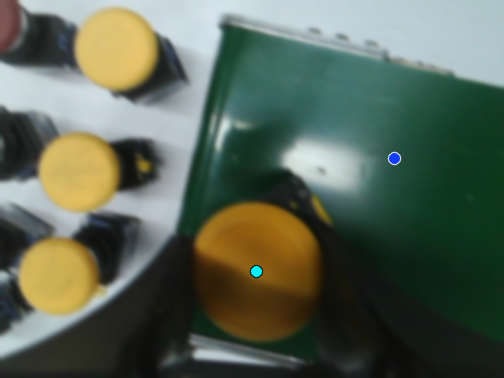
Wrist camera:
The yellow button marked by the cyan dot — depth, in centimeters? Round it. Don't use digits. Ten centimetres.
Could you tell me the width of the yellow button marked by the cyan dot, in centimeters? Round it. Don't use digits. Four centimetres.
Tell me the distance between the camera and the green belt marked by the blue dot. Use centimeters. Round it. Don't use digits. Eighteen centimetres.
